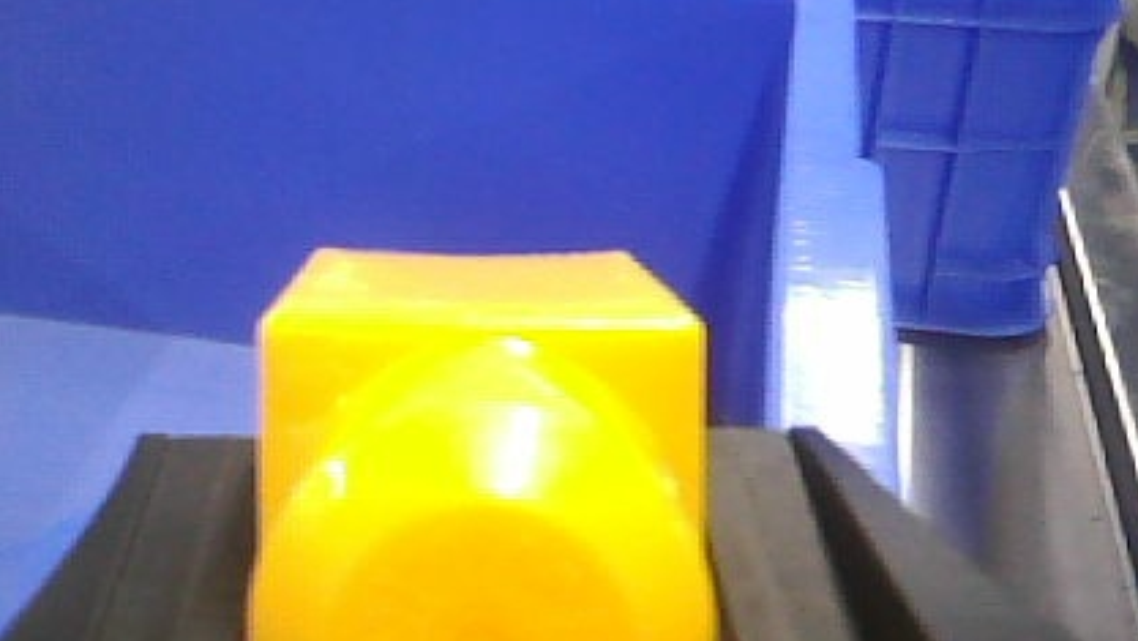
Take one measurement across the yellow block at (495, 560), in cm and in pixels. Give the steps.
Real size ≈ 2.8 cm
Endpoints: (255, 560), (708, 560)
Size in the image = 708 - 255 = 453 px
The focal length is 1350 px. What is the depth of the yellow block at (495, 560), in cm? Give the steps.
Depth = focal length × real size / size in the image = 1350 × 2.8 / 453 = 8.3 cm
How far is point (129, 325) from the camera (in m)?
0.536
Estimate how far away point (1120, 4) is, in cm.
46.1
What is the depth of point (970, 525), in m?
0.450
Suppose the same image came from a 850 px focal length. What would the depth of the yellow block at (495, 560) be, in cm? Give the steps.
Depth = focal length × real size / size in the image = 850 × 2.8 / 453 = 5.3 cm
